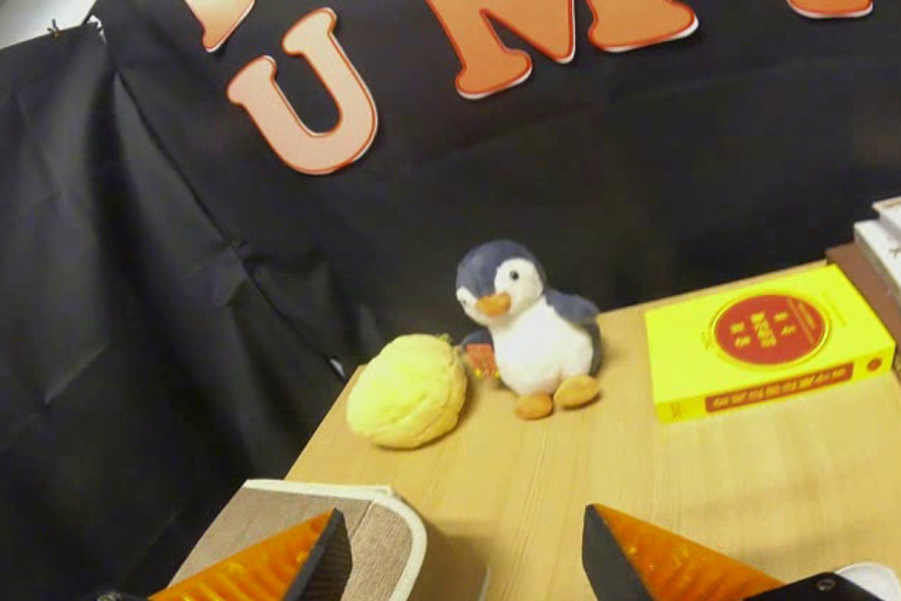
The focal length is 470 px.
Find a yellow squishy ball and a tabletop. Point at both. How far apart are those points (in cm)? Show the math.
Yellow squishy ball: at (406, 392), depth ~ 55.5 cm
Tabletop: at (814, 479), depth ~ 30.0 cm
Gap across the image ~ 38.0 cm
Depth gap = 55.5 - 30.0 = 25.5 cm
Straight-line distance = sqrt(gap across the image**2 + depth gap**2) = sqrt(38.0**2 + 25.5**2) = 45.8 cm
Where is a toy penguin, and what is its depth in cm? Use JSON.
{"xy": [530, 329], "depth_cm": 52.9}
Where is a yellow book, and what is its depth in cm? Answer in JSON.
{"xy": [765, 341], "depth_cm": 42.7}
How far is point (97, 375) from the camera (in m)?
0.752
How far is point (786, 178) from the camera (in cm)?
51.6
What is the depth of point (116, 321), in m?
0.808
